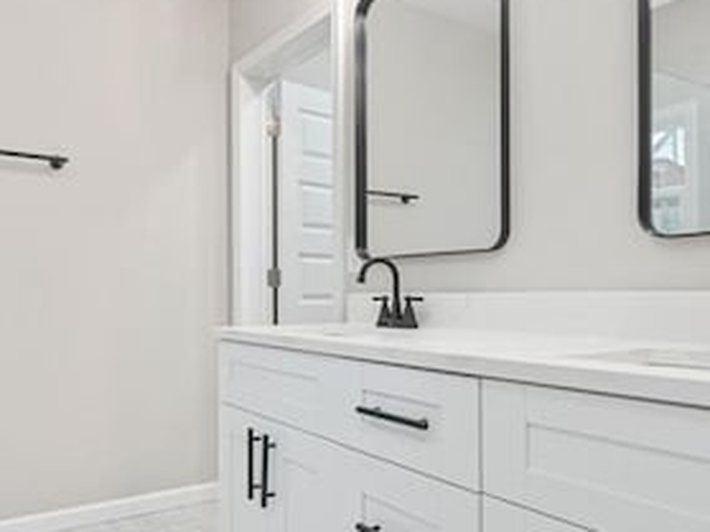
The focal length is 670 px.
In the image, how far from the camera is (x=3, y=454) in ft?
7.62

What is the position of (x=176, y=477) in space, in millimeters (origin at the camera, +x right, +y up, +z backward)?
(-778, -918, -2765)

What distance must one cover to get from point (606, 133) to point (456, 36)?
57 centimetres

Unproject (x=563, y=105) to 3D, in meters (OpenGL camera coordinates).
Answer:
(0.47, 0.36, -1.62)

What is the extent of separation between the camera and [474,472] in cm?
106

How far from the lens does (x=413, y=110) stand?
208 centimetres

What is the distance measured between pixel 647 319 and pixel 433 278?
0.67 m

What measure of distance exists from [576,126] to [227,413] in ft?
3.70

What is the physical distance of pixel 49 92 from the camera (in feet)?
8.19

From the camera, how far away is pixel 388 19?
2.16m

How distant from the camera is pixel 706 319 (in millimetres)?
1318

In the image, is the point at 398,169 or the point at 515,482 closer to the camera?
the point at 515,482

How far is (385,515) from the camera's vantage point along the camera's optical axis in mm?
1228

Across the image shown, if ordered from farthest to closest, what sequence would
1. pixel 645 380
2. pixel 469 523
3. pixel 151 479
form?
1. pixel 151 479
2. pixel 469 523
3. pixel 645 380

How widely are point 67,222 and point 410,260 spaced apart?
4.55 ft

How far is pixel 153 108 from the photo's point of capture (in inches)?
110

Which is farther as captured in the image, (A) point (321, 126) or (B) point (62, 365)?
(A) point (321, 126)

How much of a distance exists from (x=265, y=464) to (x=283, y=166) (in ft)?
5.73

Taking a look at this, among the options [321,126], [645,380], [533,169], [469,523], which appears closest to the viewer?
[645,380]

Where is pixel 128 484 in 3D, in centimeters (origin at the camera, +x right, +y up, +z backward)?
(-94, -91, -262)

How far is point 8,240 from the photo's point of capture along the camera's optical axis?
2.38 meters

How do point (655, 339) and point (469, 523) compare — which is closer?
point (469, 523)

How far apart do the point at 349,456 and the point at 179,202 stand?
6.01 ft
